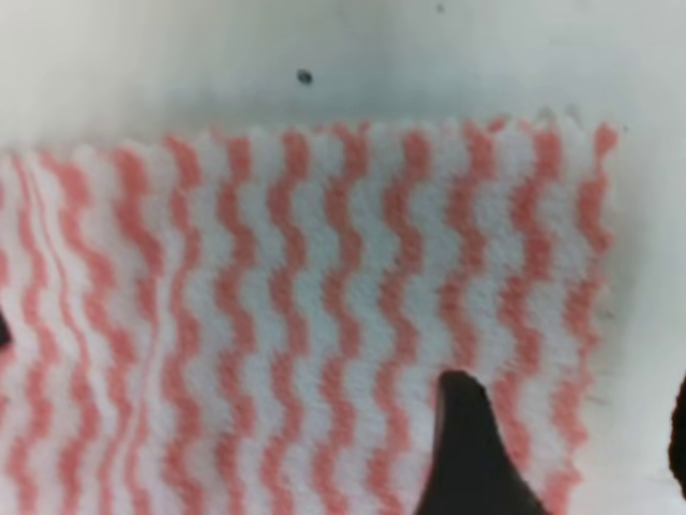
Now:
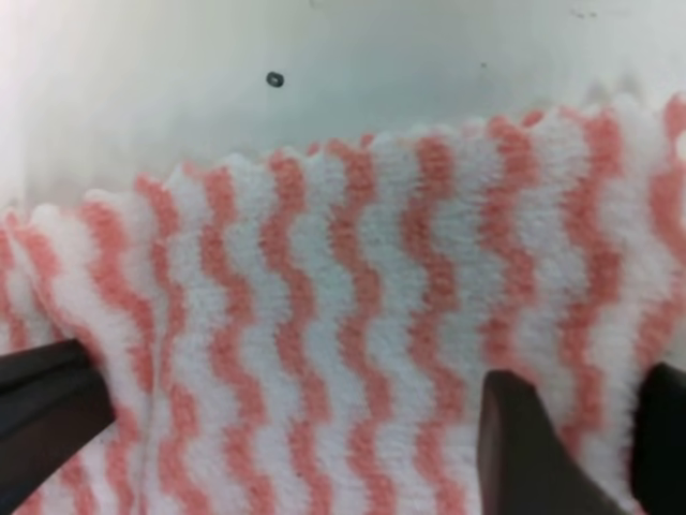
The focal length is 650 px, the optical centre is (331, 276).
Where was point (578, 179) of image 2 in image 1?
[525, 179]
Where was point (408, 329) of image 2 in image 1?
[380, 285]
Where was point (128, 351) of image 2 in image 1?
[137, 294]
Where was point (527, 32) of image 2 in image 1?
[499, 63]
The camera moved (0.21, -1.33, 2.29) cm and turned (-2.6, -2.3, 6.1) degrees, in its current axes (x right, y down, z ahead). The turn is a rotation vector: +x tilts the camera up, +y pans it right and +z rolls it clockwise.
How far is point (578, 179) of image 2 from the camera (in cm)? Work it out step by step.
Same point in image 1: (525, 179)
Lens distortion: small
Without the rotation = (525, 179) rotated by (2.6, 2.3, -6.1) degrees = (542, 125)
Parallax in y = 125 − 179 = -54 px
Pixels from centre = 125 − 276 = -151 px
Depth = (focal length × move down − pixels from centre × move ahead) ÷ parallax = (650 × (-1.33) − (-151) × 2.29) ÷ (-54) = (-864.5 − (-345.79)) ÷ (-54) = -518.71 ÷ (-54) = 9.6 cm
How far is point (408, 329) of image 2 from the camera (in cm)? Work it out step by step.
Same point in image 1: (380, 285)
Lens distortion: small
Without the rotation = (380, 285) rotated by (2.6, 2.3, -6.1) degrees = (405, 249)
Parallax in y = 249 − 329 = -80 px
Pixels from centre = 249 − 276 = -27 px
Depth = (focal length × move down − pixels from centre × move ahead) ÷ parallax = (650 × (-1.33) − (-27) × 2.29) ÷ (-80) = (-864.5 − (-61.83)) ÷ (-80) = -802.67 ÷ (-80) = 10.0 cm
